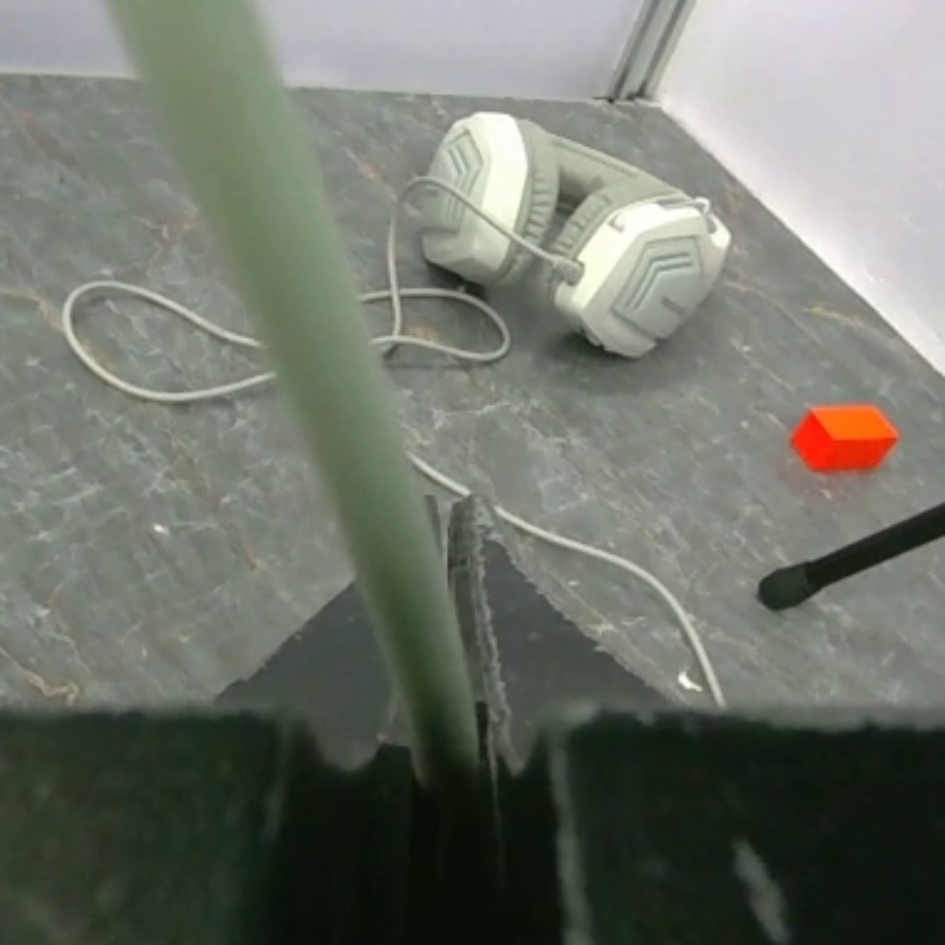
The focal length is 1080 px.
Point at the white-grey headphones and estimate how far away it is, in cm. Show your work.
Location: (642, 239)
Edge pixels: (431, 168), (703, 297)
Size in the image = sqrt((703 - 431)**2 + (297 - 168)**2) = 301 px
Actual size ~ 16.4 cm
Distance = focal length * actual size / size in the image = 1080 * 16.4 / 301 = 58.8 cm
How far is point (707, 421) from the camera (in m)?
0.602
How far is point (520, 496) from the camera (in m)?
0.509
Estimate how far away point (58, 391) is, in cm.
47.0
